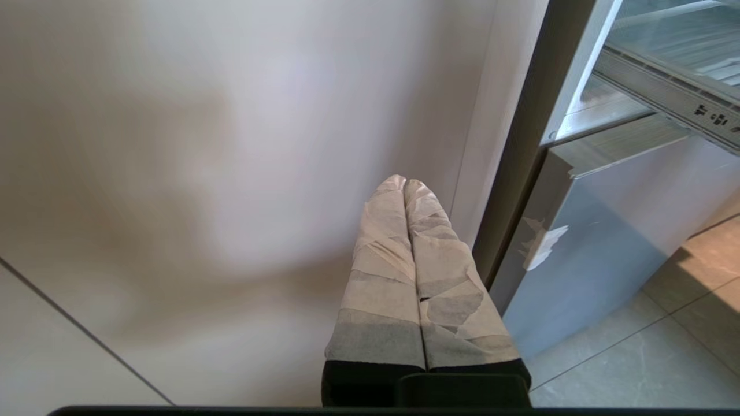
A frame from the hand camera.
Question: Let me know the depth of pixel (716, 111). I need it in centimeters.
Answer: 38.5 cm.

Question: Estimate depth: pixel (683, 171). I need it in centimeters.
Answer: 61.4 cm.

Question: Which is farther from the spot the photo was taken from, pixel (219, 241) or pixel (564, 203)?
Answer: Pixel (564, 203).

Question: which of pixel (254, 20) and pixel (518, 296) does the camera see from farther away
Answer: Pixel (518, 296).

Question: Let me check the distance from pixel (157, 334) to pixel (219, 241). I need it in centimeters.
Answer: 16.3 cm.

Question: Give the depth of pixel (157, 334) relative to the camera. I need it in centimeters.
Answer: 45.2 cm.

